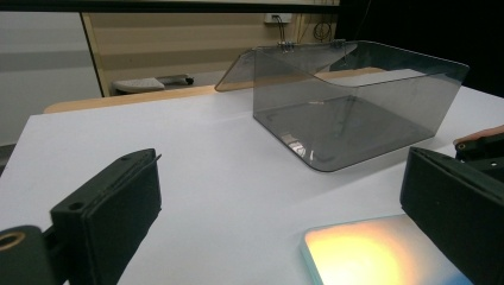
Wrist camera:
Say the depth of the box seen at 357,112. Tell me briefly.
Measured from the camera, the box seen at 357,112 is 9.6 inches away.
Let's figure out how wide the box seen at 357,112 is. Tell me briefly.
Side to side, the width of the box seen at 357,112 is about 10.3 inches.
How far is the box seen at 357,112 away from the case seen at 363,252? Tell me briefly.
The distance from the box seen at 357,112 to the case seen at 363,252 is 4.9 inches.
